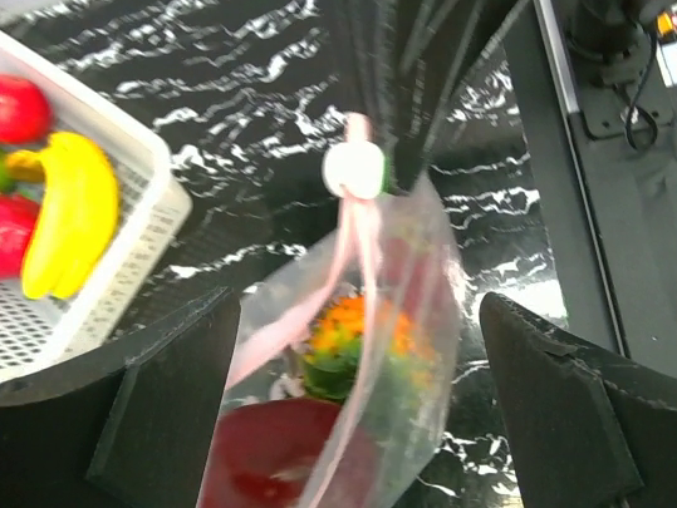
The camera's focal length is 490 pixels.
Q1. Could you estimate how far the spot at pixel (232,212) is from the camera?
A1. approximately 51.1 cm

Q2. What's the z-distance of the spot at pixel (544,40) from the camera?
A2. approximately 44.9 cm

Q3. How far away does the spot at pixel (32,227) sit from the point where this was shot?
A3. approximately 50.2 cm

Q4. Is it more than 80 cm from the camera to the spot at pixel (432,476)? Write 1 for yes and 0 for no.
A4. 0

